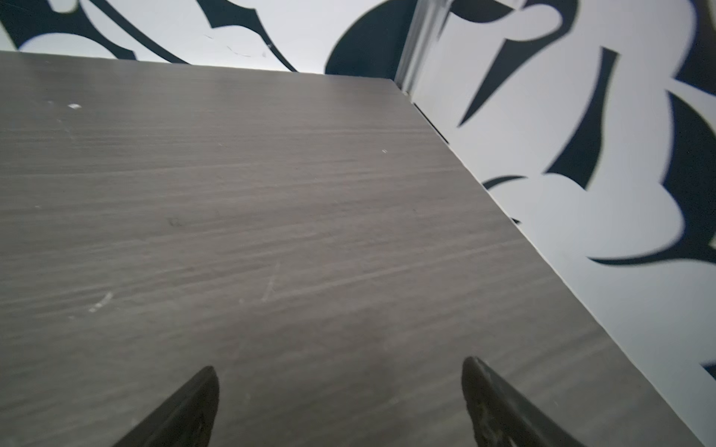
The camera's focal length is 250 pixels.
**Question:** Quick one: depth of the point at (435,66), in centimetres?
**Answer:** 41.6

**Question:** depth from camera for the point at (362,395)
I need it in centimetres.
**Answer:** 13.8

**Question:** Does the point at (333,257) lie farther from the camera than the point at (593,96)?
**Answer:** no

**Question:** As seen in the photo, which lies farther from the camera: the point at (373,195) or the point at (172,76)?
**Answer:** point at (172,76)

